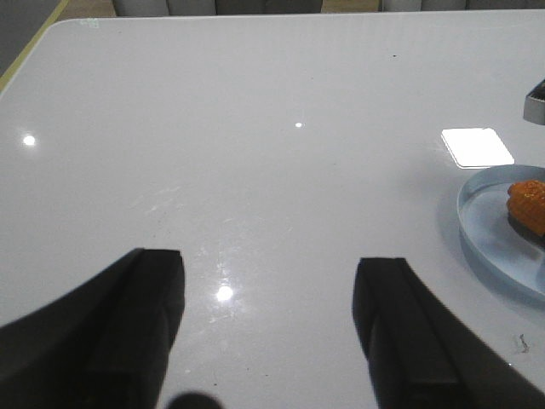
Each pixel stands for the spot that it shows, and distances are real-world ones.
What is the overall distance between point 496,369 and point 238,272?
1.133 ft

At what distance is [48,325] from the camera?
74mm

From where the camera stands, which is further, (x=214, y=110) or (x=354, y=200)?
(x=214, y=110)

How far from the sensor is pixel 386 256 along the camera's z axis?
1.376 feet

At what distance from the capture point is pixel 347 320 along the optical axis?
37.0 cm

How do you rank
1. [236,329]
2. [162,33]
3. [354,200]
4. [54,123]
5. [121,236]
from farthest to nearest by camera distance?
[162,33] → [54,123] → [354,200] → [121,236] → [236,329]

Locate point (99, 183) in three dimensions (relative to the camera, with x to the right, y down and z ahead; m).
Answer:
(-0.205, -0.002, 0.494)

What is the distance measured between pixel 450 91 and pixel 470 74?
0.065 m

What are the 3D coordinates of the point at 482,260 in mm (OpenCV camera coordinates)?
(201, 72, 405)

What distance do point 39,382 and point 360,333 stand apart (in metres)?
0.071

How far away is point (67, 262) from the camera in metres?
0.416

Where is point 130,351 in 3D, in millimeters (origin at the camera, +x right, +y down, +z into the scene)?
(-26, 30, 76)

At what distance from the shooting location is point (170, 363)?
0.345 m

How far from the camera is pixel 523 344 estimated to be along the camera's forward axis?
355 mm

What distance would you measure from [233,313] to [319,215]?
0.145 m

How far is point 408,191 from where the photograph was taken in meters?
0.482

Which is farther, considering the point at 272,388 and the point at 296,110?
the point at 296,110

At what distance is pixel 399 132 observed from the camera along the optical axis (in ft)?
1.840

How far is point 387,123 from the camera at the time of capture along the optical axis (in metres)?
0.575

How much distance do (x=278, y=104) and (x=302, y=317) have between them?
33.5 cm

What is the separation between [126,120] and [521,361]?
0.528 meters

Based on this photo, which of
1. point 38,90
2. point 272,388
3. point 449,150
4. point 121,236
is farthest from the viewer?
point 38,90

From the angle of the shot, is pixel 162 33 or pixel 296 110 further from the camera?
pixel 162 33
